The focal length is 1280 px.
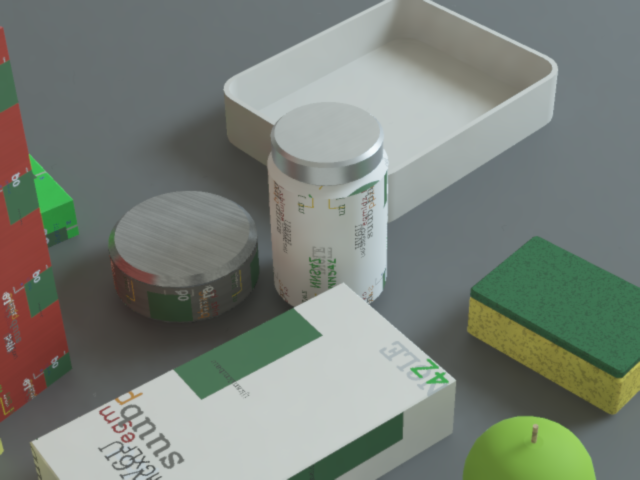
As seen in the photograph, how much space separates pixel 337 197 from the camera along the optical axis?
66.5 centimetres

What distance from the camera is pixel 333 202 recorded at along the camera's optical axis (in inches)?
26.25

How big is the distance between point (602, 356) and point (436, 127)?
0.850 ft

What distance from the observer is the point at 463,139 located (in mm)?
803

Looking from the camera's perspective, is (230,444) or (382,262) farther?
(382,262)

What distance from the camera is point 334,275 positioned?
69.9cm

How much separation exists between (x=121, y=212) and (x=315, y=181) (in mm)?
186

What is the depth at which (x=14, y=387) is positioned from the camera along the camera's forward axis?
0.664m

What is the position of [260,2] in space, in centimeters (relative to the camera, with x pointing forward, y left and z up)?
(100.3, 4.7, 18.6)

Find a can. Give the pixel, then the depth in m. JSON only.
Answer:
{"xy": [184, 256], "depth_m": 0.714}

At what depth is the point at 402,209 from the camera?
791mm

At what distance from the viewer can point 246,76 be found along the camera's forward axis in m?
0.856

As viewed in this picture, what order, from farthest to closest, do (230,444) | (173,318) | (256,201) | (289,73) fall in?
(289,73)
(256,201)
(173,318)
(230,444)

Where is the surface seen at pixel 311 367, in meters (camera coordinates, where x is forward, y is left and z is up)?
(0.639, 0.004, -0.064)

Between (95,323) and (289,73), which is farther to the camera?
(289,73)

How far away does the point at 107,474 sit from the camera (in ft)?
1.930

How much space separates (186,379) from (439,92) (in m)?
0.346

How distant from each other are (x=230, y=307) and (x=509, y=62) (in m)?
0.294

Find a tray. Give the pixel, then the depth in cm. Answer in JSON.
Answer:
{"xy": [407, 90], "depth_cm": 89.7}
